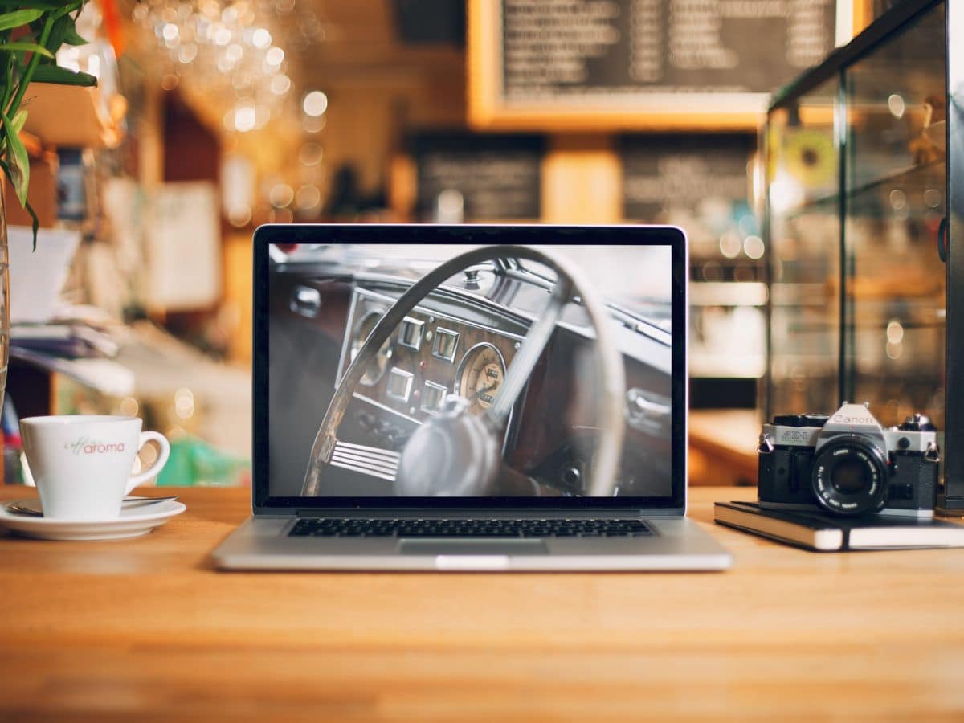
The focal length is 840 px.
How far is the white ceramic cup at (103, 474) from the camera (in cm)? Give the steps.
Edges: (23, 451), (170, 451)
Real size ≈ 12.2 cm
Size in pixels = 170 - 23 = 147 px
Distance from the camera = focal length · real size / size in pixels = 840 · 12.2 / 147 = 69.7 cm
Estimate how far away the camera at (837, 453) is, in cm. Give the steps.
Edges: (758, 460), (939, 460)
Real size ≈ 16.1 cm
Size in pixels = 939 - 758 = 181 px
Distance from the camera = focal length · real size / size in pixels = 840 · 16.1 / 181 = 74.7 cm
